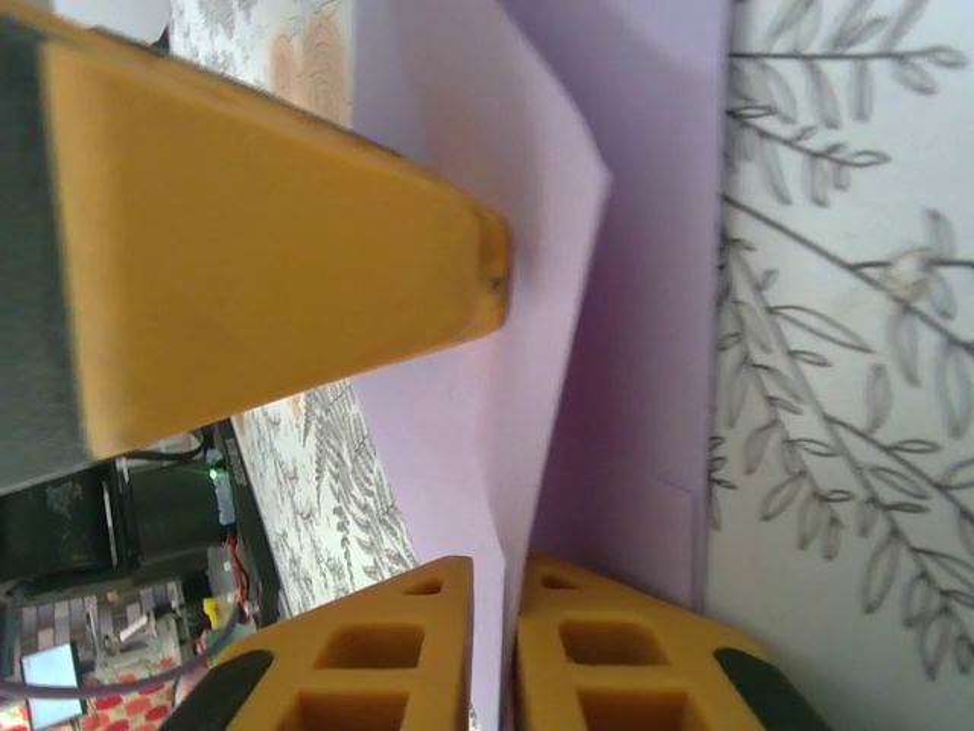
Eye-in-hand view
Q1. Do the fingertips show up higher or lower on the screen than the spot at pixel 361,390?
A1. lower

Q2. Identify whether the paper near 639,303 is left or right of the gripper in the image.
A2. right

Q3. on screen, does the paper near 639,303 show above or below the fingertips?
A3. above

